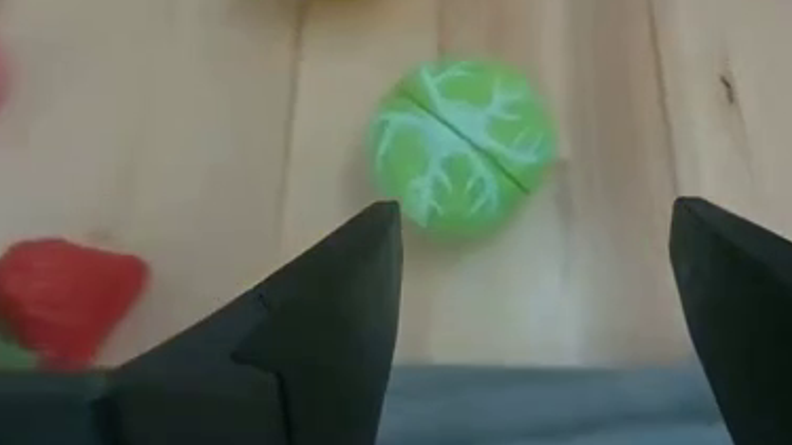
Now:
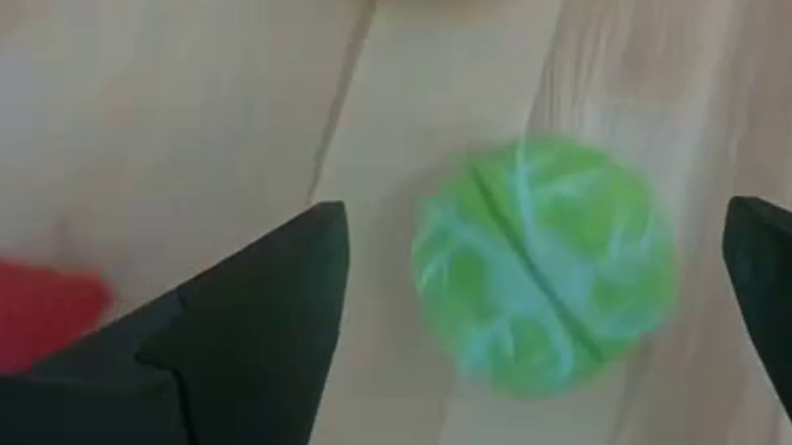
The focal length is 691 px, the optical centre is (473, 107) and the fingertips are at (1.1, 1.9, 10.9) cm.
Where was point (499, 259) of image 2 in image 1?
[424, 123]
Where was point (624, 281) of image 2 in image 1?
[512, 117]
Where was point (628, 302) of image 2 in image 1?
[523, 131]
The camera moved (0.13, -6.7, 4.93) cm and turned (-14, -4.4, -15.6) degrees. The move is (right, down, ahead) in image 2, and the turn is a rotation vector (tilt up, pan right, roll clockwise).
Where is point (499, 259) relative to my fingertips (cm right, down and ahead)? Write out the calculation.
Same point in image 1: (424, 123)
Lens distortion: small
Without the rotation = (424, 123) rotated by (14, 4.4, 15.6) degrees = (497, -53)
Parallax in y = -53 - 259 = -312 px
Pixels from centre = -53 - 107 = -160 px
Depth = (focal length * move down - pixels from centre * move ahead) / parallax = (691 * (-6.7) - (-160) * 4.93) / (-312) = (-4629.7 - (-788.8)) / (-312) = -3840.9 / (-312) = 12.3 cm
Right of the camera = (x - centre x) * depth / focal length = (499 - 473) * 12.3 / 691 = 0.5 cm
Down from the camera = (y - centre y) * depth / focal length = (259 - 107) * 12.3 / 691 = 2.7 cm
Offset = (right, down, depth) - fingertips = (0.5, 2.7, 12.3) - (1.1, 1.9, 10.9) = (-0.6, 0.8, 1.4) cm
Would closing now pinch that exact spot? maybe
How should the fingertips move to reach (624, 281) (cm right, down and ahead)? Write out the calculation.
Same point in image 1: (512, 117)
Lens distortion: small
Without the rotation = (512, 117) rotated by (14, 4.4, 15.6) degrees = (586, -35)
Parallax in y = -35 - 281 = -316 px
Pixels from centre = -35 - 107 = -142 px
Depth = (focal length * move down - pixels from centre * move ahead) / parallax = (691 * (-6.7) - (-142) * 4.93) / (-316) = (-4629.7 - (-700.06)) / (-316) = -3929.64 / (-316) = 12.4 cm
Right of the camera = (x - centre x) * depth / focal length = (624 - 473) * 12.4 / 691 = 2.7 cm
Down from the camera = (y - centre y) * depth / focal length = (281 - 107) * 12.4 / 691 = 3.1 cm
Offset = (right, down, depth) - fingertips = (2.7, 3.1, 12.4) - (1.1, 1.9, 10.9) = (1.6, 1.2, 1.5) cm
Would closing now pinch that exact spot? maybe
